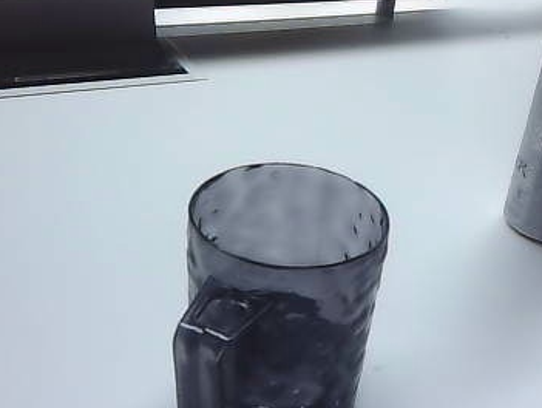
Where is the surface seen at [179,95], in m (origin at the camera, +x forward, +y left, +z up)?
(0.600, 0.078, 0.093)

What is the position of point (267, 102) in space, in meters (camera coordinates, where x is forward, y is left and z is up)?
(0.599, 0.003, 0.087)

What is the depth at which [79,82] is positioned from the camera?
607 millimetres

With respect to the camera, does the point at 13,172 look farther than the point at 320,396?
Yes

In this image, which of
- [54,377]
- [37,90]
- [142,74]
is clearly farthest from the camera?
[142,74]

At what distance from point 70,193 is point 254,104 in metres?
0.198

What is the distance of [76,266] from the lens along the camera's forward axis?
385 millimetres

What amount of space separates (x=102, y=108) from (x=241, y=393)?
36.2 centimetres

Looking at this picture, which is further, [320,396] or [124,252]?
[124,252]

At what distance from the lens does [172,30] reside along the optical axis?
2.462 feet

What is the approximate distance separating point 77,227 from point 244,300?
0.685ft

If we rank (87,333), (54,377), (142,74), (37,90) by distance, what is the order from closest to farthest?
(54,377) → (87,333) → (37,90) → (142,74)

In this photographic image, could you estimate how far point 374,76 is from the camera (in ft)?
2.218

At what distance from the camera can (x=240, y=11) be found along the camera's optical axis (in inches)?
31.92

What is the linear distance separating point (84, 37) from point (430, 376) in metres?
0.486

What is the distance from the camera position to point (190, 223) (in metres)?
0.250

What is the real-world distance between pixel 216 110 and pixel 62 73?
0.475 feet

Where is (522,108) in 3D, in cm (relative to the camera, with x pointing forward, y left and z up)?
(62.9, -23.0, 8.7)

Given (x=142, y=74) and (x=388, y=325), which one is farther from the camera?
(x=142, y=74)

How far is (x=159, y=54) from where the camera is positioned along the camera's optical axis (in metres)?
0.677

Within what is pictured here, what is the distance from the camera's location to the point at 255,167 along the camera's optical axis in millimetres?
289

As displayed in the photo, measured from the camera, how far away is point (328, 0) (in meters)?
0.805
